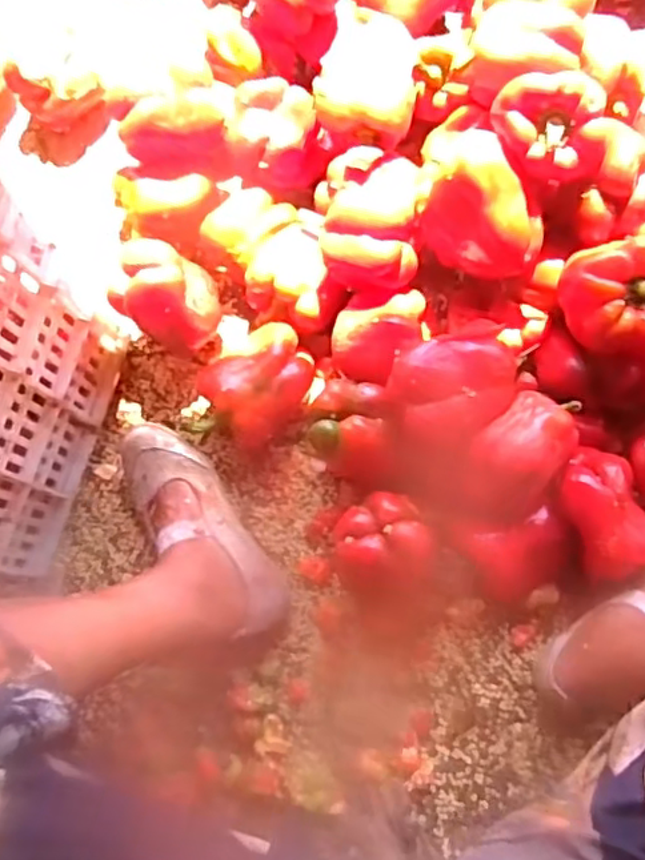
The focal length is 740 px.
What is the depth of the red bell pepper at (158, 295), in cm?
76.5
